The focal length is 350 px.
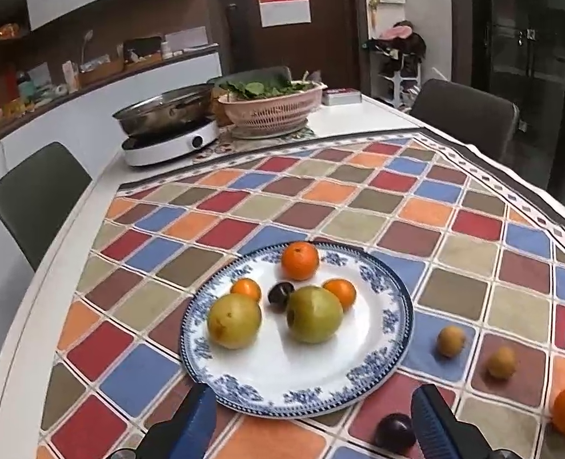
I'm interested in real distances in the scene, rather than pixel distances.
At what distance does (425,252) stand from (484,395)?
0.638 ft

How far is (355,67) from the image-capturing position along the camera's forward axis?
91.09 inches

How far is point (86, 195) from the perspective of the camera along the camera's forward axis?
759 mm

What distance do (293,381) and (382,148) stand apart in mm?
559

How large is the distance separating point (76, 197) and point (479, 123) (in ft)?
3.516

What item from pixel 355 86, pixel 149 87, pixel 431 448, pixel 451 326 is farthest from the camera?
pixel 355 86

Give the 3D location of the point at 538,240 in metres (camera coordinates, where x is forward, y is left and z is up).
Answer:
(0.386, -0.343, 0.002)

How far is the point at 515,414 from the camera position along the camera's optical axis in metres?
0.201

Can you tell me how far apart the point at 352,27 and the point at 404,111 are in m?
0.783

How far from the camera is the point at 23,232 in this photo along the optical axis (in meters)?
0.685

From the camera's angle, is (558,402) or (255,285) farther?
(255,285)

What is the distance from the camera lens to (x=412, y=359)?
0.877 feet

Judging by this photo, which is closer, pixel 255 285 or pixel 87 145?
pixel 255 285

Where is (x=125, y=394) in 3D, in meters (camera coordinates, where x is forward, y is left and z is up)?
(0.277, 0.149, -0.144)

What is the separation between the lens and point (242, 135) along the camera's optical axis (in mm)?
845

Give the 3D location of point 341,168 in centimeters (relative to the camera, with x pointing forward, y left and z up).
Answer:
(62.0, -10.4, 11.2)

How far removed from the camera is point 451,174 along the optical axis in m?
0.568

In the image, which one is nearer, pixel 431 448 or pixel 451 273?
pixel 431 448

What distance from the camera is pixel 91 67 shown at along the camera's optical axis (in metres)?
1.733

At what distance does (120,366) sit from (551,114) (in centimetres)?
180.9

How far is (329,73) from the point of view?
7.720 ft

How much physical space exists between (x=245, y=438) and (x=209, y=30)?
2.205 metres

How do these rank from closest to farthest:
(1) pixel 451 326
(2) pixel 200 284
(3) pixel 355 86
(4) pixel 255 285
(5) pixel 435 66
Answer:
1. (1) pixel 451 326
2. (4) pixel 255 285
3. (2) pixel 200 284
4. (5) pixel 435 66
5. (3) pixel 355 86
